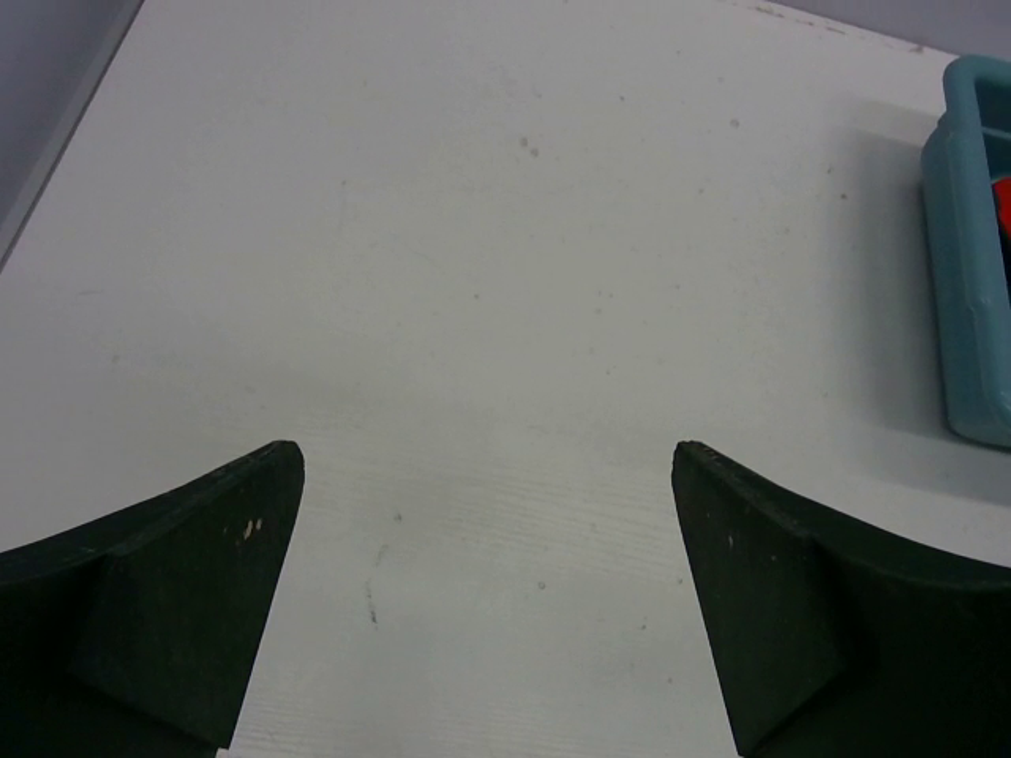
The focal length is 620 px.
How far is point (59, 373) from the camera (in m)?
0.35
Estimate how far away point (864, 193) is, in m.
0.50
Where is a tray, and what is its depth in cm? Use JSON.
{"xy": [967, 285], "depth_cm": 37.2}
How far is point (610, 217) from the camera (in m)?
0.45
